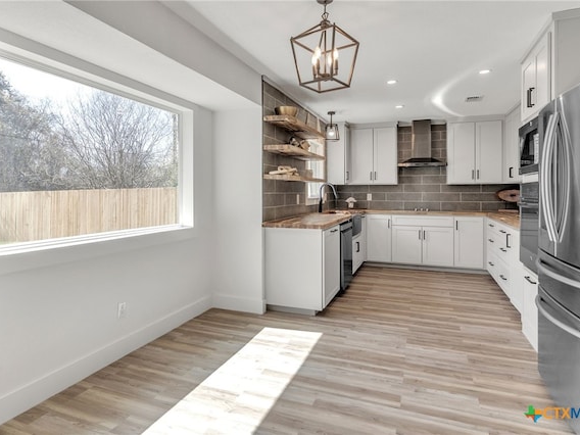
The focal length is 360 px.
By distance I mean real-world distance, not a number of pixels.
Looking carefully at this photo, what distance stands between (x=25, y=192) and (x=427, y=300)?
153 inches

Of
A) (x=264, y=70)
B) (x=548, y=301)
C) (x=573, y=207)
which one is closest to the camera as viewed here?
(x=573, y=207)

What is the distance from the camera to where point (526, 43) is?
115 inches

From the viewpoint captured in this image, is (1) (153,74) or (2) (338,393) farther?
(1) (153,74)

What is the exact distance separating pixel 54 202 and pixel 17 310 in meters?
0.69

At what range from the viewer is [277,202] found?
163 inches

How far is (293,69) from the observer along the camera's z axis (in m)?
3.55

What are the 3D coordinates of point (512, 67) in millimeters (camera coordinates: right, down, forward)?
(2129, -1434, 3515)

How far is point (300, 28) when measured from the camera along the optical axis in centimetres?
264

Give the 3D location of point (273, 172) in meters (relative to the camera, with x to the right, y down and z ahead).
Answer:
(-0.18, -0.48, 3.85)

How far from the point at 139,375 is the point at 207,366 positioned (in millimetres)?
450

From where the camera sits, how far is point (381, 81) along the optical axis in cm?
392

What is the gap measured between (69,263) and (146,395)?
3.12ft

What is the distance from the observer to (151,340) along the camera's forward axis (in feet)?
9.79

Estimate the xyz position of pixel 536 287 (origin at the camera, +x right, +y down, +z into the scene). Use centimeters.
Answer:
(184, 52, 273)

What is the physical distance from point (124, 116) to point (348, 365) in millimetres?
2532

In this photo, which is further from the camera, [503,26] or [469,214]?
[469,214]

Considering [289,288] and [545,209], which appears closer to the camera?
[545,209]

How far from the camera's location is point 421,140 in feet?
19.5

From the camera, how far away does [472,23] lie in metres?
2.63

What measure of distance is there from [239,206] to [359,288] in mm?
1950

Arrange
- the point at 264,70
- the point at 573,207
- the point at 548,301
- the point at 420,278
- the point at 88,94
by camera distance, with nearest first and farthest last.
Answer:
the point at 573,207, the point at 548,301, the point at 88,94, the point at 264,70, the point at 420,278

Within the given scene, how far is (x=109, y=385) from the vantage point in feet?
7.51
